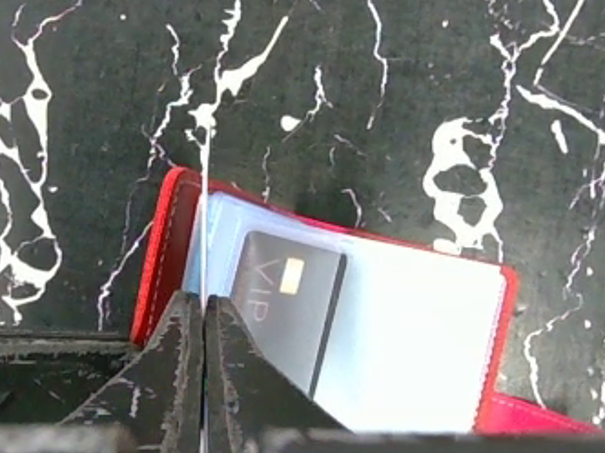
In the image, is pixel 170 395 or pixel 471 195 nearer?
pixel 170 395

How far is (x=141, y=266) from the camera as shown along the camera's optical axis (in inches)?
10.11

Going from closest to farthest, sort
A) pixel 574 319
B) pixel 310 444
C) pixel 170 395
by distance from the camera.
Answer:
pixel 310 444
pixel 170 395
pixel 574 319

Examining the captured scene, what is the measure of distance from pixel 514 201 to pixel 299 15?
99 millimetres

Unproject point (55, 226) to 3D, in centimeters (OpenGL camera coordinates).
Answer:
(-9.3, 0.0, -26.0)

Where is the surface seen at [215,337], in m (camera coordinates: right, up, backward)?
(-0.014, -0.018, -0.116)

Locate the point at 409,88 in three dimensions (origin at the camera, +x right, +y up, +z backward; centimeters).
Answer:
(3.6, 4.8, -25.5)

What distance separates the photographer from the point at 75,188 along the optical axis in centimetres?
26.1

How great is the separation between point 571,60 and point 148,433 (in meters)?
0.22

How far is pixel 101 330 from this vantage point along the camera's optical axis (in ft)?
0.84

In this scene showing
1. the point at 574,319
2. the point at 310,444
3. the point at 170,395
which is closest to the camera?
the point at 310,444

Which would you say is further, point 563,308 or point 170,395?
point 563,308

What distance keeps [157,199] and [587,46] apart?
0.16 m

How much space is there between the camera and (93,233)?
0.26 meters

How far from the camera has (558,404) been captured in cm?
24.4

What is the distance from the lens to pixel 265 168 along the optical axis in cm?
25.7

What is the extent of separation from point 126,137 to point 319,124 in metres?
0.07

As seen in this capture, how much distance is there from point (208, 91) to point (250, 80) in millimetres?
16

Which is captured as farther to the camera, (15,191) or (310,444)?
(15,191)

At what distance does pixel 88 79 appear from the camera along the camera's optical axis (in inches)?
10.39

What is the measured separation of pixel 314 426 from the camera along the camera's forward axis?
0.275 feet

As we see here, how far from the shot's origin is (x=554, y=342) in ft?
0.81

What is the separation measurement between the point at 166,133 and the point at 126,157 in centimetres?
1.7
